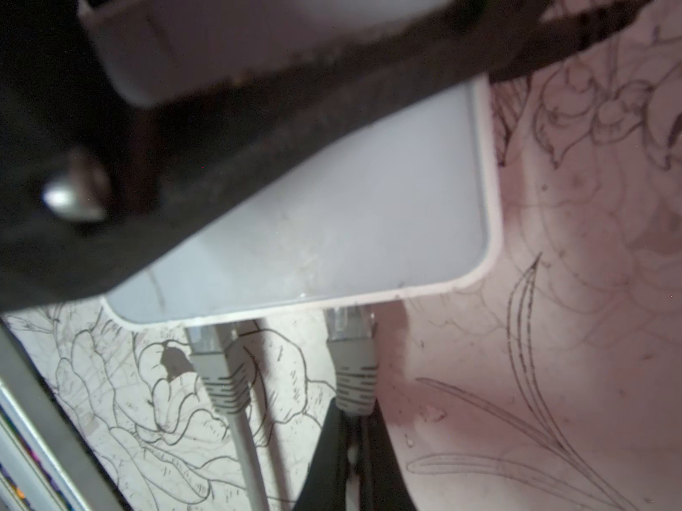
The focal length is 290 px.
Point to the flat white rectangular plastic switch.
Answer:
(348,211)

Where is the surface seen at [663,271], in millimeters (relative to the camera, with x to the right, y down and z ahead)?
(79, 4, 68)

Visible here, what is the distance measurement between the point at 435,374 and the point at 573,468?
0.160 ft

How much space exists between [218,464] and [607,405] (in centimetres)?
13.8

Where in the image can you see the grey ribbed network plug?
(352, 350)

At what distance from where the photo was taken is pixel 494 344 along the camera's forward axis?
8.2cm

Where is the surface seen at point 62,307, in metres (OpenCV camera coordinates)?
(-0.112, 0.020, 0.120)

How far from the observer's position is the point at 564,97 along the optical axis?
6.3cm

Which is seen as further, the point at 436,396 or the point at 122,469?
the point at 122,469

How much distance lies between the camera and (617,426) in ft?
0.263

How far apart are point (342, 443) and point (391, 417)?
0.029m

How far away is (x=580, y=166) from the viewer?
6.6 centimetres

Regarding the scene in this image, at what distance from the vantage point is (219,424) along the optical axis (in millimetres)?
116

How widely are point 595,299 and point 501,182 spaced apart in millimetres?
38

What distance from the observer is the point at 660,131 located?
6.1 cm

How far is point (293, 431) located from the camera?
0.108 meters

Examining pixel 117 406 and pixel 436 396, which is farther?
pixel 117 406

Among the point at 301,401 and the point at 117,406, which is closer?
the point at 301,401

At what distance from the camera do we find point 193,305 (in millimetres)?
73
